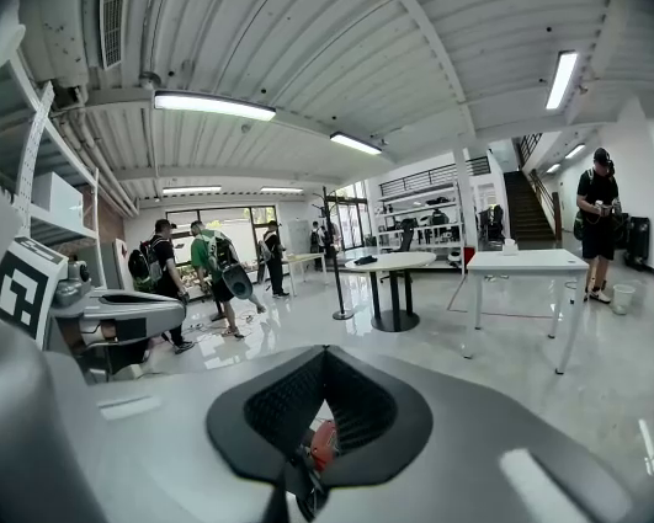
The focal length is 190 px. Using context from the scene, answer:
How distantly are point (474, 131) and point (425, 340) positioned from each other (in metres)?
3.56

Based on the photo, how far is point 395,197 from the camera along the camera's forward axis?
13.336 feet

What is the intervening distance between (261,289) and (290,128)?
379.8 centimetres

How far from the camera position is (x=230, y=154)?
286.4 cm

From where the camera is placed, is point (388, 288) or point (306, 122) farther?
point (388, 288)

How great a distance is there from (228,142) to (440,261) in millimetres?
4632

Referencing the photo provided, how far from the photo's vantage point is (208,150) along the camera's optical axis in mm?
2542

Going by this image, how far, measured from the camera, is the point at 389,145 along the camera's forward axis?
3375 millimetres

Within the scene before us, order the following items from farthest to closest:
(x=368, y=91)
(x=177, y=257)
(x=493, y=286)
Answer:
(x=177, y=257) > (x=493, y=286) > (x=368, y=91)

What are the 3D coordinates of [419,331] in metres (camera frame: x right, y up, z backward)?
(0.915, -0.697, -1.668)

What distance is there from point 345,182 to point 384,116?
2879 millimetres

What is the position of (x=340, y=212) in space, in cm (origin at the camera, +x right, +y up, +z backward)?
(41.0, 150.2, -554.6)

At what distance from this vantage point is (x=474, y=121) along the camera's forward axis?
2297 mm

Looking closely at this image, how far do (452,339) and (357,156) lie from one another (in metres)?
3.98

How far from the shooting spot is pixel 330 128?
258.3 cm

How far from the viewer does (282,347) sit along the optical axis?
6.081 feet

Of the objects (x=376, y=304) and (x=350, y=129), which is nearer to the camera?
(x=376, y=304)

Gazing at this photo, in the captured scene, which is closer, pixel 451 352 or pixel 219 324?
pixel 451 352

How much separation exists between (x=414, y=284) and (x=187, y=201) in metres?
6.07

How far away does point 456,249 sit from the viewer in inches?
139.77

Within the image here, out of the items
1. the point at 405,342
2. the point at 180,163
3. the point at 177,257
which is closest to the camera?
the point at 405,342

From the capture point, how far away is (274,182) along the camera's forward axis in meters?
4.81

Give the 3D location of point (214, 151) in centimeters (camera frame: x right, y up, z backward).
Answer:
(-191.7, 187.4, -264.1)
